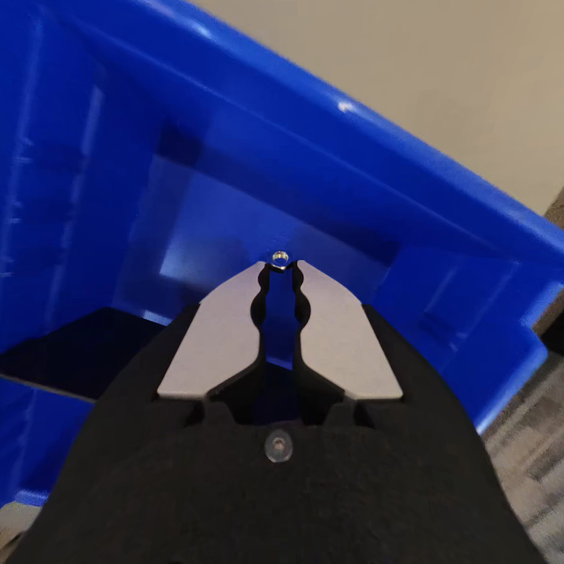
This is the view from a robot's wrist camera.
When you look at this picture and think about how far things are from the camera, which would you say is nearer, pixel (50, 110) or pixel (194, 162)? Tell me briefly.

Pixel (50, 110) is closer to the camera.

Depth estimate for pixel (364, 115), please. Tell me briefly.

It's 67mm away.

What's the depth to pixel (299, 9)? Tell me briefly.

I'd estimate 140mm.

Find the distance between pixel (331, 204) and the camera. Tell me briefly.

Pixel (331, 204) sits about 154mm away.

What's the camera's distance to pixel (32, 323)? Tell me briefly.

I'd estimate 118mm.

